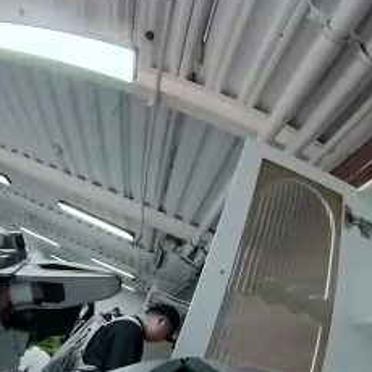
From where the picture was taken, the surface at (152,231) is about 12.1 feet away.
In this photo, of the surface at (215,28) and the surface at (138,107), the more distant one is the surface at (138,107).
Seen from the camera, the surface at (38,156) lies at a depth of 10.8 feet.
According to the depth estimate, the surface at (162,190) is 9.7 feet from the camera.
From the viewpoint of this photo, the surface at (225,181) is 7.9 feet away.
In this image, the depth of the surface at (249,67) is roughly 4.9 feet.
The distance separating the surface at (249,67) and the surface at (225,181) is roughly 3.8 feet.
